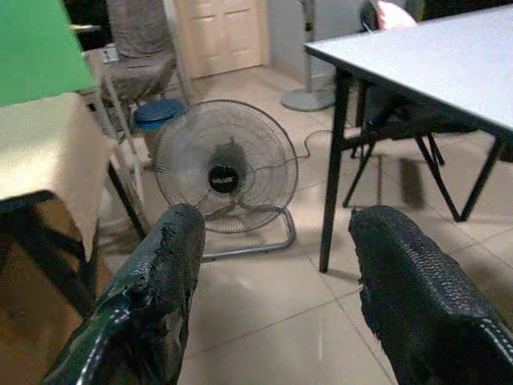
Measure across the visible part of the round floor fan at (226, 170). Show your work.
Physical size ≈ 49.8 cm
Edges: (217, 100), (237, 255)
Size in the image = √((237 − 217)² + (255 − 100)²) = 156 px
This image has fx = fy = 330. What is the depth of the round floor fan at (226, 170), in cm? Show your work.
Distance from the camera = focal length × physical size ÷ size in the image = 330 × 49.8 ÷ 156 = 105.3 cm
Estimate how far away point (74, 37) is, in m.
0.543
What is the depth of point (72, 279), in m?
0.480
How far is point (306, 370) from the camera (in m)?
0.801
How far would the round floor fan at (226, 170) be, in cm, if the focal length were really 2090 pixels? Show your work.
Distance from the camera = focal length × physical size ÷ size in the image = 2090 × 49.8 ÷ 156 = 667.2 cm
